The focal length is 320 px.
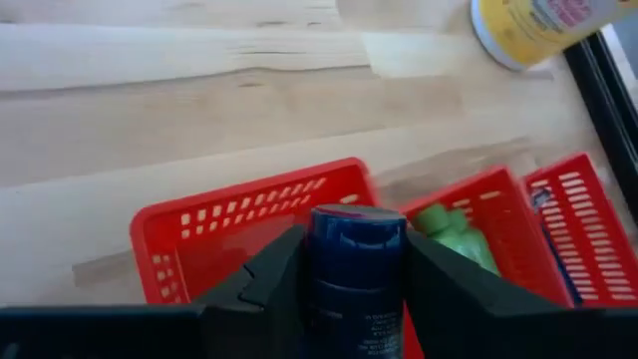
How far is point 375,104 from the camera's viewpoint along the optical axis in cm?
27.0

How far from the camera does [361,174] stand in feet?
0.569

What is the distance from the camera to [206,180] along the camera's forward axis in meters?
0.195

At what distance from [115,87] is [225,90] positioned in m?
0.063

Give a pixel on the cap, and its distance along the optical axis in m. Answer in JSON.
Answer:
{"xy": [356, 231], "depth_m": 0.084}

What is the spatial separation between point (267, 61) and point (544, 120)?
334 millimetres

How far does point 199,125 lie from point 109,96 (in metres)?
0.051

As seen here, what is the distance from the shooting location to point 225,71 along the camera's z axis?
0.716 ft

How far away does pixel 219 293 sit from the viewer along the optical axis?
62mm

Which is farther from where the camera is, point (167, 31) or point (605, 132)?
point (605, 132)

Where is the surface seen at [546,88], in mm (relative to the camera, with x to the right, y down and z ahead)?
(280, -118, 397)

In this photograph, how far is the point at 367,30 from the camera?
0.288 m

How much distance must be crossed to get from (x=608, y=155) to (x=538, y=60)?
0.171 metres

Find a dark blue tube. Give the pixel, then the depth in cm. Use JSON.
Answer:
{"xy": [355, 261], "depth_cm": 8.4}

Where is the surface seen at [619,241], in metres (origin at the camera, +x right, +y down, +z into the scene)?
(0.255, 0.050, 0.273)

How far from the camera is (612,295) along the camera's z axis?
0.284m

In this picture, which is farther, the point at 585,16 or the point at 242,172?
the point at 585,16

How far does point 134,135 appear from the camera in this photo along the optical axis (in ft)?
0.601

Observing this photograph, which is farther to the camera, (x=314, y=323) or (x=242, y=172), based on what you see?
(x=242, y=172)
